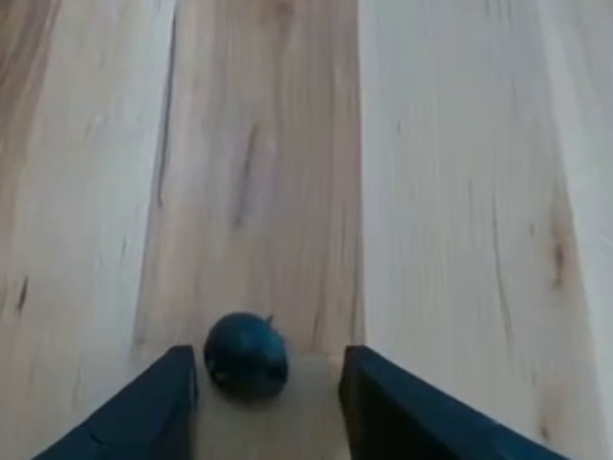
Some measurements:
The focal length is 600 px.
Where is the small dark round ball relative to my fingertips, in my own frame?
Left: 0.2 inches, up: 0.2 inches, back: 0.0 inches
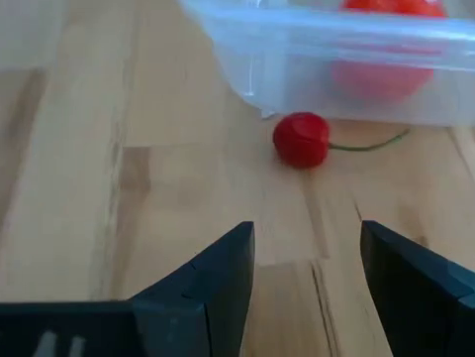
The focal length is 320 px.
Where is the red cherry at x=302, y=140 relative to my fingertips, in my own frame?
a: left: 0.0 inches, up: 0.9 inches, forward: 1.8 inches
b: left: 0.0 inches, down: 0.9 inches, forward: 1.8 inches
a
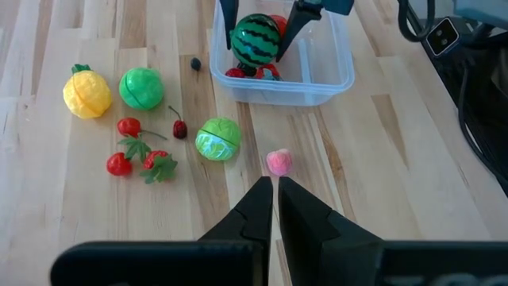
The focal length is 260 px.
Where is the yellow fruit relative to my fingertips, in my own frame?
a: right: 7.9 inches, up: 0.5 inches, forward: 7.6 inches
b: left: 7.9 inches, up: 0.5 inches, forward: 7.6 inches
b
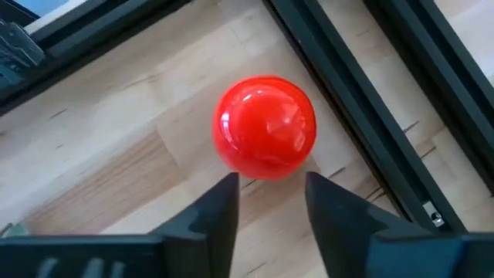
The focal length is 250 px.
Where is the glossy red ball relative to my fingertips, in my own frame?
Left: 0.2 inches, up: 0.8 inches, forward: 0.7 inches
